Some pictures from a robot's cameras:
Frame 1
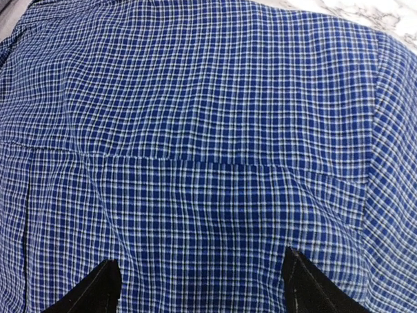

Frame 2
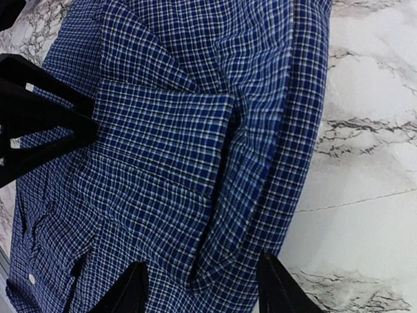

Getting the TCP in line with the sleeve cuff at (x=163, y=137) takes 19 millimetres to the left and 35 millimetres up.
